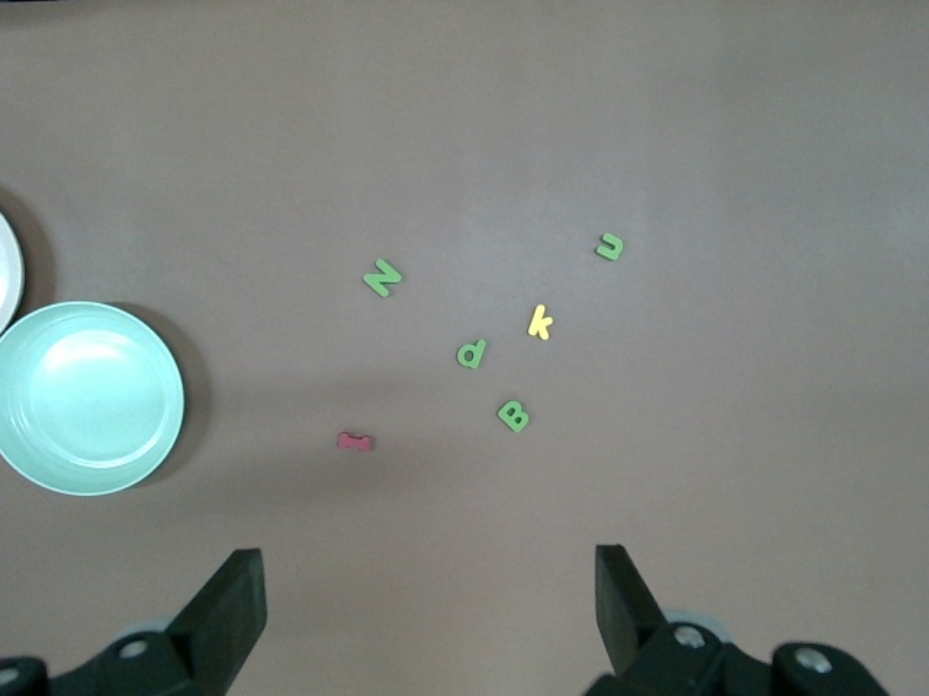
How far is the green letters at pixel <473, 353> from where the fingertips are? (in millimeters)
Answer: Something like 438 millimeters.
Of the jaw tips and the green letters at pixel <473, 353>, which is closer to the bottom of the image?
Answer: The jaw tips are closer to the bottom edge than the green letters at pixel <473, 353>.
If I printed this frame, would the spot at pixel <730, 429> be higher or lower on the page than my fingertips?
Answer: In the frame, the spot at pixel <730, 429> appears higher than the fingertips.
